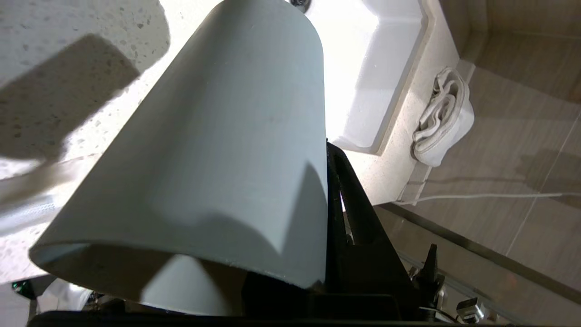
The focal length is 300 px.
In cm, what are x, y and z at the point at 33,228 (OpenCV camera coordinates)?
(-17.2, 3.9, 19.7)

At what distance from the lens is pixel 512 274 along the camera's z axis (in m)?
0.77

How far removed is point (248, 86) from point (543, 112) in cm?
91.6

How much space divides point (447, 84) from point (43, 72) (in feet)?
2.65

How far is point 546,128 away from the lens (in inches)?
28.45

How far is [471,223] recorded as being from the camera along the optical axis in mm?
801

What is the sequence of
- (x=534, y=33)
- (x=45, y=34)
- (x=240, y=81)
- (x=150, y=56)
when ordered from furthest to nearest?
(x=534, y=33)
(x=150, y=56)
(x=45, y=34)
(x=240, y=81)

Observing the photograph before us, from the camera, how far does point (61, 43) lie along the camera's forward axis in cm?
17.4

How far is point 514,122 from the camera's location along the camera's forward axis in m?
0.76

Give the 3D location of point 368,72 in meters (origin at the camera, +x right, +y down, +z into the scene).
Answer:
(0.178, -0.219, 0.670)

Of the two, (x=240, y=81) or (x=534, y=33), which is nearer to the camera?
(x=240, y=81)

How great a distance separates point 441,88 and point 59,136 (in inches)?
31.00

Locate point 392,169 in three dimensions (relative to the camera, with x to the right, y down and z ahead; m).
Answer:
(0.255, 0.000, 0.737)

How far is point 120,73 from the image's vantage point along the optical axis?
203 millimetres

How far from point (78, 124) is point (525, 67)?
960 millimetres

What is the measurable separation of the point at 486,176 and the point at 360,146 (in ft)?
1.28

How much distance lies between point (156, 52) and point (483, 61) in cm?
88.4

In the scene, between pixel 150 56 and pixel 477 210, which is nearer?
pixel 150 56

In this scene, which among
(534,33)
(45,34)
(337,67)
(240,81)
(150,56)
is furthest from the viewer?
(534,33)

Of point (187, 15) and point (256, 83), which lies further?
point (187, 15)

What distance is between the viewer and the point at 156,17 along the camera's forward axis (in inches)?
8.20

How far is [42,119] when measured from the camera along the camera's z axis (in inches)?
7.07

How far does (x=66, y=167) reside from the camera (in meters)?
0.20
